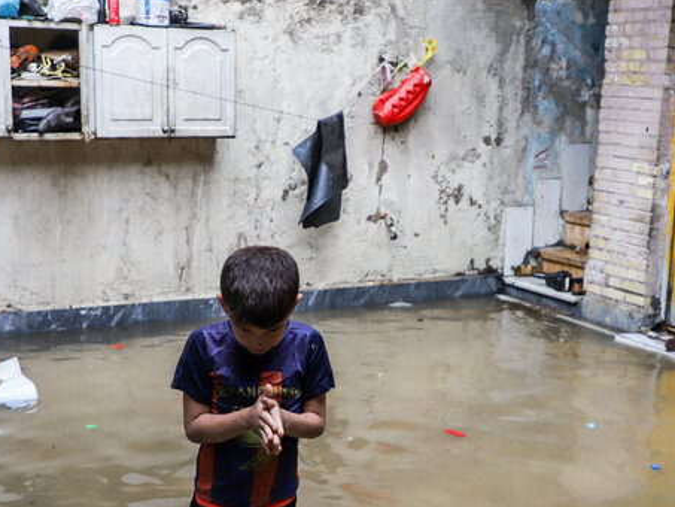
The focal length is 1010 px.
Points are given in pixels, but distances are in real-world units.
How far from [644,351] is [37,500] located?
457 cm

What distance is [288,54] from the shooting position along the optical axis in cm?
791

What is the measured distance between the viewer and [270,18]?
25.6 ft

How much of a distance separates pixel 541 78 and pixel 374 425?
4585mm

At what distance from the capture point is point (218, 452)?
104 inches

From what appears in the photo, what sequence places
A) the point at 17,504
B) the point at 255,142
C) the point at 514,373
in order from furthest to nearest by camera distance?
1. the point at 255,142
2. the point at 514,373
3. the point at 17,504

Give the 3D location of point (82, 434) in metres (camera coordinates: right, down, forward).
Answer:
(-1.31, 0.93, 5.17)

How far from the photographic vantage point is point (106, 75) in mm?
6804

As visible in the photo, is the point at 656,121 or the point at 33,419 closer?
the point at 33,419

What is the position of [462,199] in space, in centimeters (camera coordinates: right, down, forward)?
(110, -47, 884)

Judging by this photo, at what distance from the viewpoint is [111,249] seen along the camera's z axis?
7481mm

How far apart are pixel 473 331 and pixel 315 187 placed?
1682mm

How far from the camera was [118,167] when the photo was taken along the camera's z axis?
741 cm

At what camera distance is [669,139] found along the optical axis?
7565 millimetres

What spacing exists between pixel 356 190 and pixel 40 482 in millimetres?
4381

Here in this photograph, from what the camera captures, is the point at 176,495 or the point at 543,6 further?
the point at 543,6

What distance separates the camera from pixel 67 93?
22.9ft

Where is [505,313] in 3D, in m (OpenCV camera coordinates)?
(1.40, 0.50, 8.34)

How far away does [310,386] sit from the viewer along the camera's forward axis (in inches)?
105

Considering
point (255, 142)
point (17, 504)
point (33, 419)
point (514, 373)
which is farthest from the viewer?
point (255, 142)

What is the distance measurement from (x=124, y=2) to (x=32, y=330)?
2.37 m

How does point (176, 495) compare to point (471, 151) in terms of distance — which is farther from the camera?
point (471, 151)

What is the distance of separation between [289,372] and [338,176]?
5498 millimetres
